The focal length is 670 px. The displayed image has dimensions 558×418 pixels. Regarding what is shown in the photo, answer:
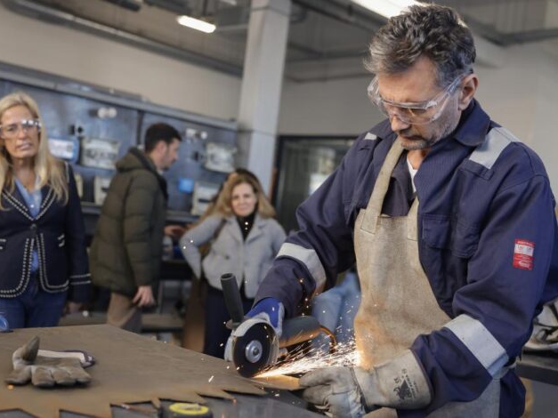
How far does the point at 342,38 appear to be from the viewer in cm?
1054

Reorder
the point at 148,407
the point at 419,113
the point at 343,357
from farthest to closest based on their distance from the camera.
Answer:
1. the point at 343,357
2. the point at 419,113
3. the point at 148,407

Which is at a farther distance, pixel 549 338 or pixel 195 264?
pixel 195 264

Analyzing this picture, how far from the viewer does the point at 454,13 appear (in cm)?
176

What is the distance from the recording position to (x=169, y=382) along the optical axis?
1641 millimetres

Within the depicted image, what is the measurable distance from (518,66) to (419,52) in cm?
734

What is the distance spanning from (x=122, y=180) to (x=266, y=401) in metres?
3.17

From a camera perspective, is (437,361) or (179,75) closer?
(437,361)

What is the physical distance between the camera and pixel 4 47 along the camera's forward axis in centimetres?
864

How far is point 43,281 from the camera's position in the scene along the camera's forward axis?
3.05 m

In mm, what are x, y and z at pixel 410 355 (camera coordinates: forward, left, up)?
(1562, -304, -339)

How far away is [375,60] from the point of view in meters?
1.77

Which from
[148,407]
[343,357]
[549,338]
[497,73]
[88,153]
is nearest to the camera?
[148,407]

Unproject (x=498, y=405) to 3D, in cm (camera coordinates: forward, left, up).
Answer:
(181, -59, -52)

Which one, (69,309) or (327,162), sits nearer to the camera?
(69,309)

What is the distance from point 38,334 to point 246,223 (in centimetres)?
268

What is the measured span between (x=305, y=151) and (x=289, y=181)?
1.99ft

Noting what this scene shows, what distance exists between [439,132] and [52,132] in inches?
179

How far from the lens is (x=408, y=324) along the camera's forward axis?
72.6 inches

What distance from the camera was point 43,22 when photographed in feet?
29.6

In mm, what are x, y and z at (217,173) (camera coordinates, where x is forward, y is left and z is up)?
(6943, 638, 365)

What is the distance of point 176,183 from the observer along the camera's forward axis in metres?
6.66

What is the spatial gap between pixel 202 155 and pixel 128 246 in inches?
97.7
